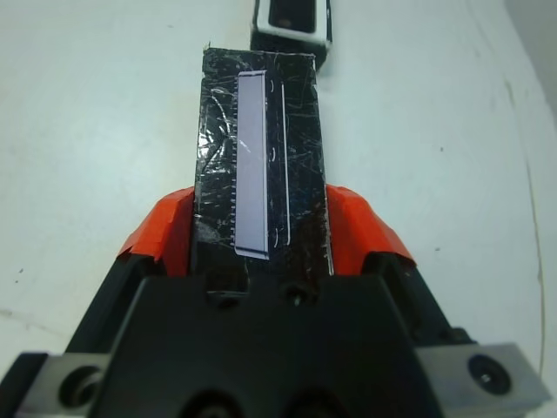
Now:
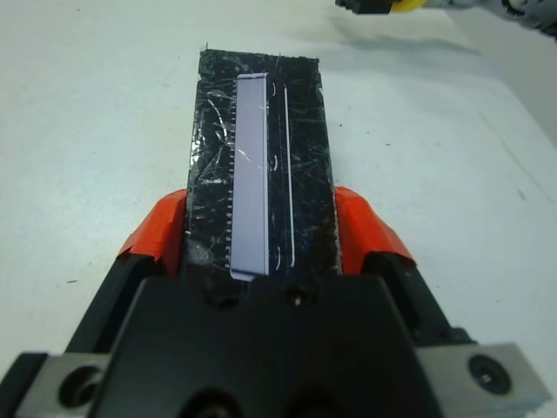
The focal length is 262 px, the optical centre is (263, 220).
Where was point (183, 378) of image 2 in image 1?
on the gripper
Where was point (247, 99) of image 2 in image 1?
moved
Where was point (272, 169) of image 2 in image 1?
moved
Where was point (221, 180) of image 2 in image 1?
moved
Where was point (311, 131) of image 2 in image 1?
moved
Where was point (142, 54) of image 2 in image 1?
out of view
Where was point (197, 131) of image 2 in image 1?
moved
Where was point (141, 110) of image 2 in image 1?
out of view
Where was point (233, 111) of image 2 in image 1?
moved
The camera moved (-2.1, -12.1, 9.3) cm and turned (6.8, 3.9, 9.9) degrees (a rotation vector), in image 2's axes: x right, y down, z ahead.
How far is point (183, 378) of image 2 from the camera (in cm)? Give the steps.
Match in image 1: it moves with the camera, so can't triangulate
Estimated depth ≈ 4.4 cm
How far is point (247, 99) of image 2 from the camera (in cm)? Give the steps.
Match in image 1: it moved, so can't triangulate
Estimated depth ≈ 12.9 cm
